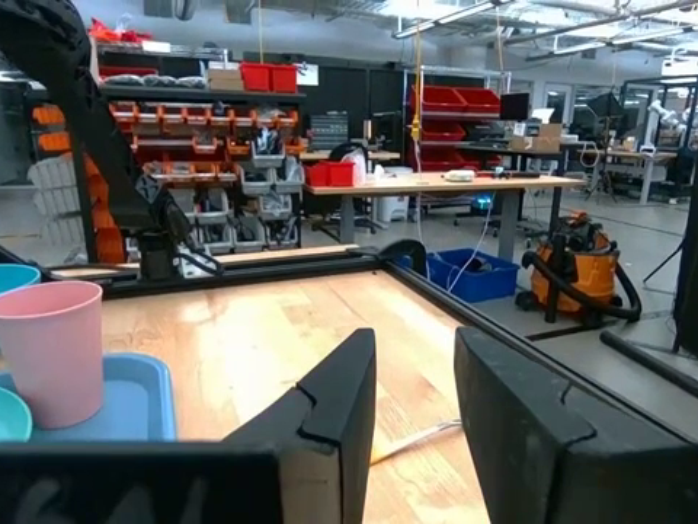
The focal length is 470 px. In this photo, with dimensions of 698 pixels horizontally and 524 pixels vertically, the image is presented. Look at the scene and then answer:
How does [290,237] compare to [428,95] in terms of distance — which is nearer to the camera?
[290,237]

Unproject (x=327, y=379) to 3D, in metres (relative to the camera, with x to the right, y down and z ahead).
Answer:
(-0.003, 0.019, 0.076)

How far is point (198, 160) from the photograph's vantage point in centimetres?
215.0

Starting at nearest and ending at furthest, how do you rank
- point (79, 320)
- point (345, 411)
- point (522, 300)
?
point (345, 411), point (79, 320), point (522, 300)

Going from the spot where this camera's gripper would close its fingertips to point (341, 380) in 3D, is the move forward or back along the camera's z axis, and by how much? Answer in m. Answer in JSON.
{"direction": "back", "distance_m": 0.033}

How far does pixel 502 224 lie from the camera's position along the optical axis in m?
3.062

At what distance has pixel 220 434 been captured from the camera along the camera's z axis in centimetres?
39.2

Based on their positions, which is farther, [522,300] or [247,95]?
[522,300]

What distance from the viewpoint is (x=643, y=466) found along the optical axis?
4.3cm

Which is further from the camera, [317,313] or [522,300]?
[522,300]

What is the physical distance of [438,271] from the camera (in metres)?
2.686

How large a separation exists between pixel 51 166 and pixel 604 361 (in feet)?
8.845

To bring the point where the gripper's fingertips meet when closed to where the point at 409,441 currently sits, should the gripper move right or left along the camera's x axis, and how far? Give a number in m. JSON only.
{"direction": "right", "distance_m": 0.034}

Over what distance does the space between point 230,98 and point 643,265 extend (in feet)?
9.218

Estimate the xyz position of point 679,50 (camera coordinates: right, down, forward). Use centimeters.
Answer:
(359.8, -230.1, 493.8)

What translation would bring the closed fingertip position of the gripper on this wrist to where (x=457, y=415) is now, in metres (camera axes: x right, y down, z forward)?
(0.082, 0.118, 0.306)

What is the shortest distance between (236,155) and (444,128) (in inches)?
78.20

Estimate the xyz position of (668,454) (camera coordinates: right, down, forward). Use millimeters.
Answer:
(28, 17, 39)

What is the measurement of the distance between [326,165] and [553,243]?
1237 millimetres

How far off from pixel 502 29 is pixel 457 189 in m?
3.372

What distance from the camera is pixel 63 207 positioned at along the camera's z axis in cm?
230.8

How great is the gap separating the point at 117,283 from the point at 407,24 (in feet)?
16.214

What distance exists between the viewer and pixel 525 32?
4873mm

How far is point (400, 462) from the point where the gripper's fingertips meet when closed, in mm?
285

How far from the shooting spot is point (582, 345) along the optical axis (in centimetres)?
220.6

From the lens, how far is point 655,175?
15.810ft

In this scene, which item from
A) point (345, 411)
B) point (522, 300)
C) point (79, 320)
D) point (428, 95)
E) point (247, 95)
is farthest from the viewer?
point (428, 95)
